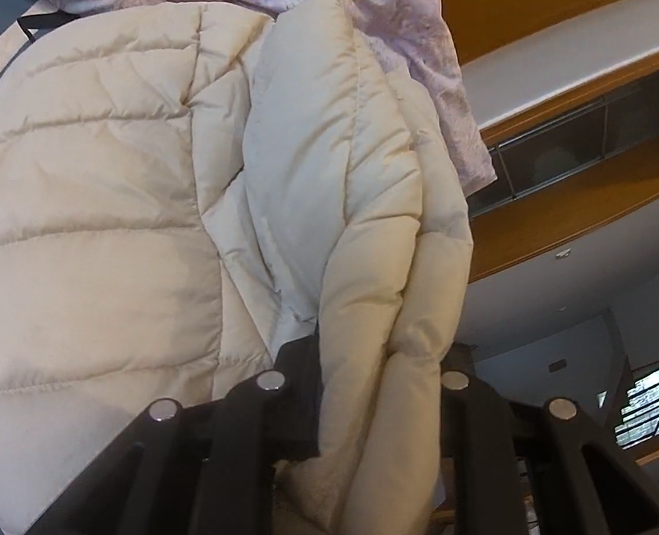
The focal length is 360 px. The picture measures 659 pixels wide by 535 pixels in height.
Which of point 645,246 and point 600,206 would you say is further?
point 645,246

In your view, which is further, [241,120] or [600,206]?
[600,206]

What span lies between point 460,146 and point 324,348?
20.98 inches

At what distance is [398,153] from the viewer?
10.6 centimetres

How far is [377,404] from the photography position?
0.263 ft

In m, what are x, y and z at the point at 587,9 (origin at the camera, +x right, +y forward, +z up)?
(0.452, 0.380, 0.447)

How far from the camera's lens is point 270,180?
0.413ft

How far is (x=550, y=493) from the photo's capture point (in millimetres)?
51

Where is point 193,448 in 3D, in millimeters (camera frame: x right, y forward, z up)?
(-31, 69, -41)

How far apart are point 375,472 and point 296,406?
0.078 feet

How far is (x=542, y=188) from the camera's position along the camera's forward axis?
1.51 m

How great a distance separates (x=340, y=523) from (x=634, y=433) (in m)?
5.22

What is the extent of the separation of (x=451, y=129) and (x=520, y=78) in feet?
0.85

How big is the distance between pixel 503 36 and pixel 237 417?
25.66 inches

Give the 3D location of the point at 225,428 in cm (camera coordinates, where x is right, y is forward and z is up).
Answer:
(-2.2, 6.8, -3.4)

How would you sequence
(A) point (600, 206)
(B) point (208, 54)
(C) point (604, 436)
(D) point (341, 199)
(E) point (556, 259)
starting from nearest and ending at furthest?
(C) point (604, 436) < (D) point (341, 199) < (B) point (208, 54) < (A) point (600, 206) < (E) point (556, 259)

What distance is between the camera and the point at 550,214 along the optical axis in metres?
1.46

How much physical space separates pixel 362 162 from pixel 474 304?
2115mm

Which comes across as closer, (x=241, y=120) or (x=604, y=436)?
(x=604, y=436)

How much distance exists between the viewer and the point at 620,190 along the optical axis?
4.101ft

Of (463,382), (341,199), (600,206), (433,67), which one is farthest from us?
(600,206)

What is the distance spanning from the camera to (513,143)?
119.4 cm

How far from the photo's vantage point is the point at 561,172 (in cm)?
140.9
